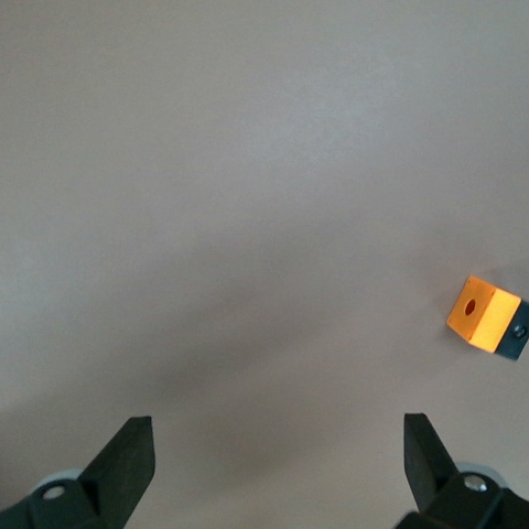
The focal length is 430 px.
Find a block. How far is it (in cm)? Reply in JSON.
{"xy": [488, 316], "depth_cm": 48.2}
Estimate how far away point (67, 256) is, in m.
0.52
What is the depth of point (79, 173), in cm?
49.8
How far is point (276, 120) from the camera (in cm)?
49.7
